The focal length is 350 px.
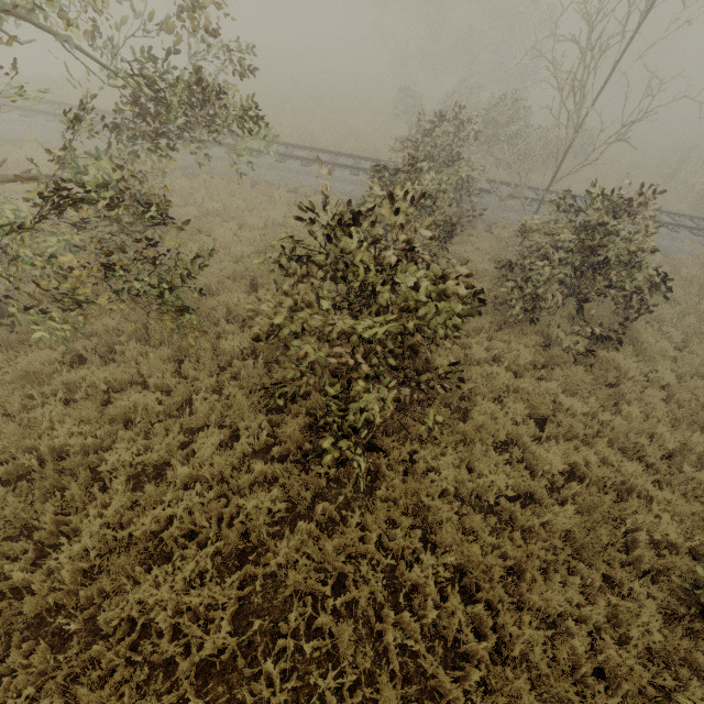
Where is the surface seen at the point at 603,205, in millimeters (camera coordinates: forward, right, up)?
(7754, 5537, 3235)

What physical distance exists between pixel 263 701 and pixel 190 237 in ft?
31.9

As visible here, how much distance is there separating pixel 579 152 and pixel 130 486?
1156 inches

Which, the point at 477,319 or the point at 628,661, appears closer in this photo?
the point at 628,661

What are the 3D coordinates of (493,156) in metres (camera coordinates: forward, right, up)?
(18.41, 7.39, 10.21)

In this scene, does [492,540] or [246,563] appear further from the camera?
[492,540]

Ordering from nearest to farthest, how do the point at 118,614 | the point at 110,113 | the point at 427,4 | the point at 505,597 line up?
the point at 118,614
the point at 505,597
the point at 110,113
the point at 427,4

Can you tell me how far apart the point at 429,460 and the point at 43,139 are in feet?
57.1

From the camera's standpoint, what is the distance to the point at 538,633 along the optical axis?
13.3ft

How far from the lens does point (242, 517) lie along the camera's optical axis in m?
4.54

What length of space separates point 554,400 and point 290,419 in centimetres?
551

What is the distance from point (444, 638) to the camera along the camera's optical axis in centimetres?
435

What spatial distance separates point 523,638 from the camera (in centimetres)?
401

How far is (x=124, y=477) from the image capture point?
4945 millimetres

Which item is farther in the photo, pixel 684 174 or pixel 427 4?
pixel 427 4

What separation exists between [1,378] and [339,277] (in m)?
5.57

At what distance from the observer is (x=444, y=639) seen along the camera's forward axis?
4340mm

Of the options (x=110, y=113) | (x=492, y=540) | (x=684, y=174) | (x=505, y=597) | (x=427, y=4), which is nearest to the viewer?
(x=505, y=597)

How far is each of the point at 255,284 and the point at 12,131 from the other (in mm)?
12518

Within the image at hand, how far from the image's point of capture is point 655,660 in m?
4.19

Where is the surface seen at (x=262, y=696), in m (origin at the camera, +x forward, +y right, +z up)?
(3.77, -0.96, -3.69)

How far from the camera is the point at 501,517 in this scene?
5.55 meters
